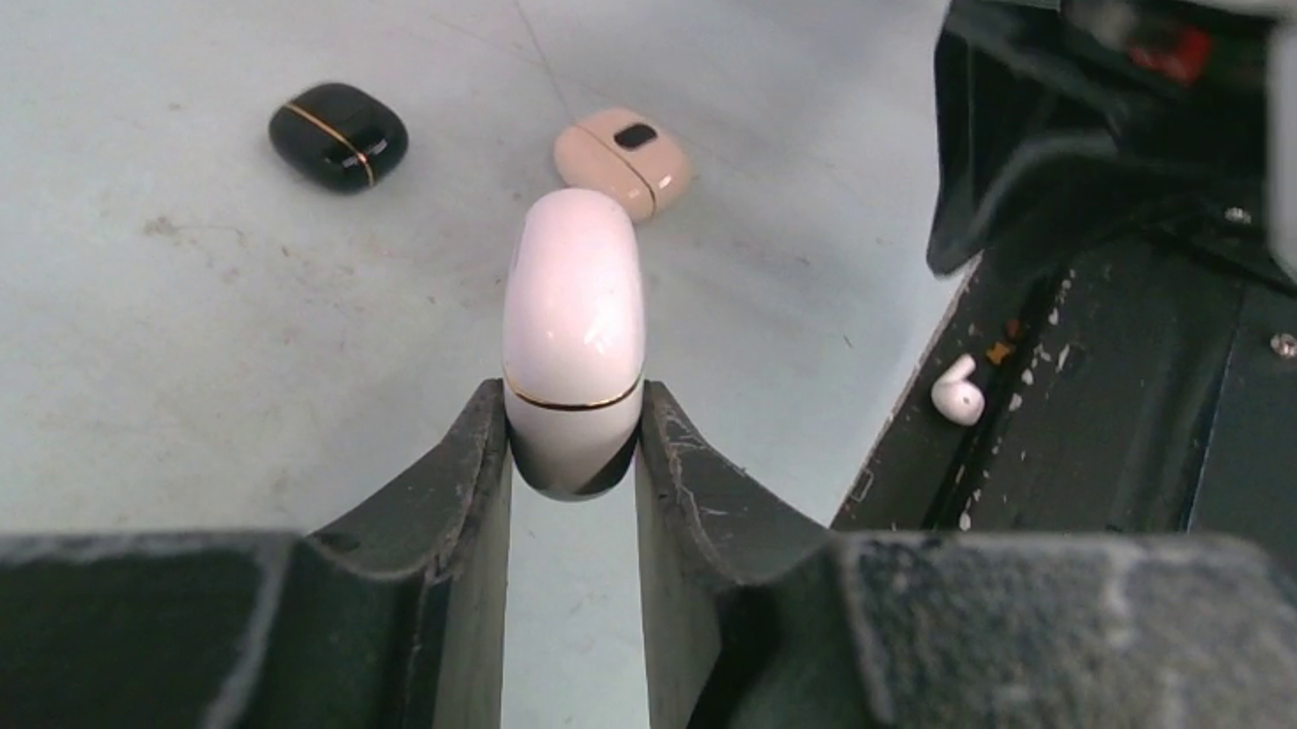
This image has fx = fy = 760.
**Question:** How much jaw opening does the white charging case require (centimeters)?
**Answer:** approximately 2.2 cm

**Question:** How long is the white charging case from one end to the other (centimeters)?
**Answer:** approximately 5.3 cm

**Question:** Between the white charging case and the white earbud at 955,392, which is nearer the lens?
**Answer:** the white charging case

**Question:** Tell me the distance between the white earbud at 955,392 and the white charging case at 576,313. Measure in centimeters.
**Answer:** approximately 21.4 cm

